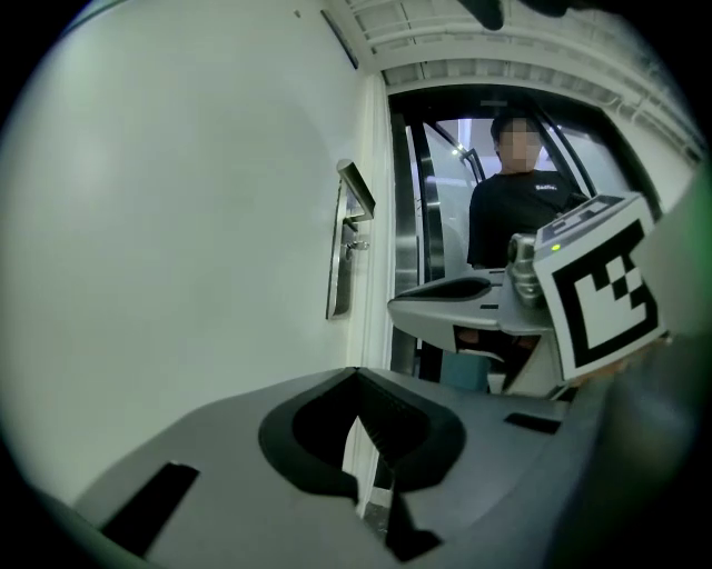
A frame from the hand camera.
depth difference (point (357, 430) farther than point (217, 396)): 20 centimeters
depth of the lock plate near (339, 261): 28 centimeters
point (309, 235) distance to camera: 22 centimeters
point (269, 318) depth: 16 centimeters
point (228, 160) observed depth: 11 centimeters
distance point (357, 430) to point (215, 375): 34 centimeters
point (215, 375) vs point (284, 361) nearer camera: Point (215, 375)
